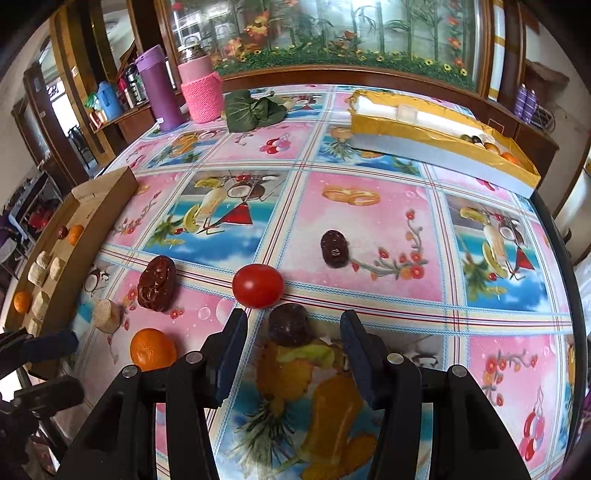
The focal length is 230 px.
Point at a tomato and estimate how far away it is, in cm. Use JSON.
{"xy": [257, 284], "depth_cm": 13.0}
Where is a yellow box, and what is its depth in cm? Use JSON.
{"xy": [444, 140], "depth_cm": 18.7}
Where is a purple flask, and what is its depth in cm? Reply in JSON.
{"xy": [159, 89], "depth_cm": 33.0}
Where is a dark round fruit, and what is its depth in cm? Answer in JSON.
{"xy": [290, 325], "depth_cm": 12.2}
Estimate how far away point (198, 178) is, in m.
0.249
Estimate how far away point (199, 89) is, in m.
0.322
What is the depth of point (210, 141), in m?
0.317
